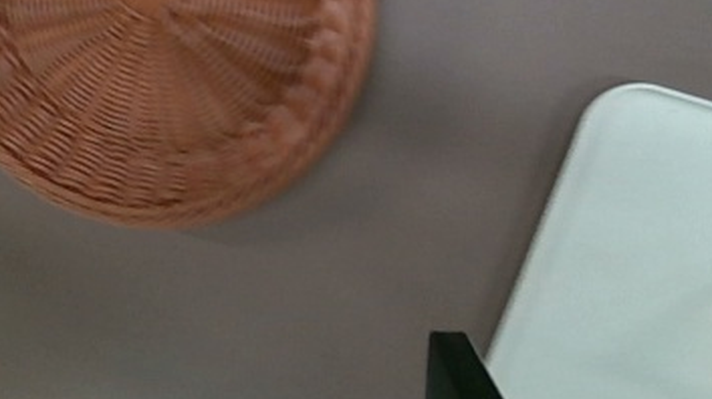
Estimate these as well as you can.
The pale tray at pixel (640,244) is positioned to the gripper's right.
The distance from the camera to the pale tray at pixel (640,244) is 50.4 cm.
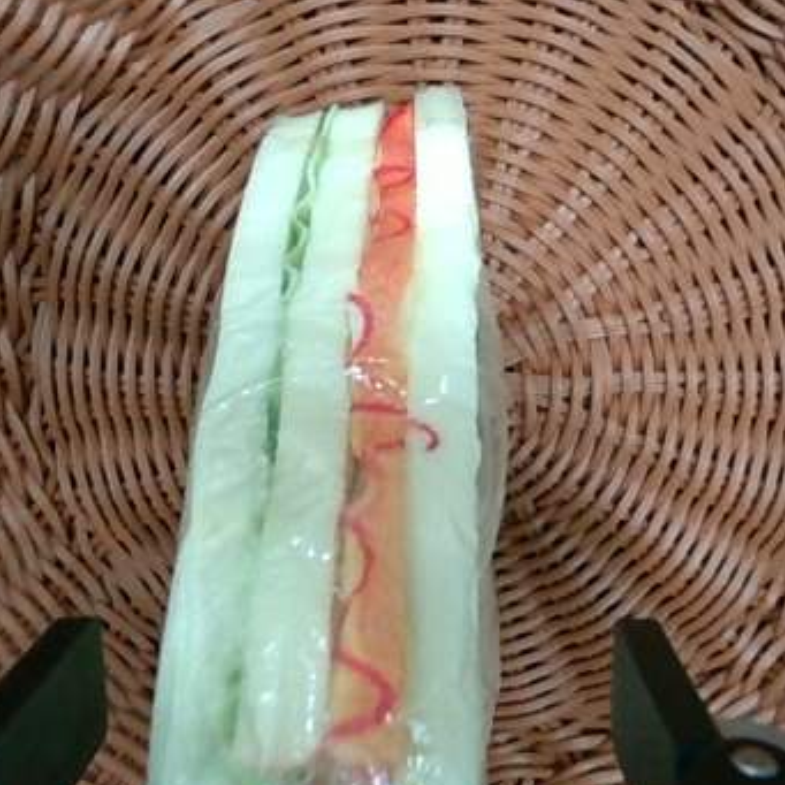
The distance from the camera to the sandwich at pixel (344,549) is 14.0 cm.
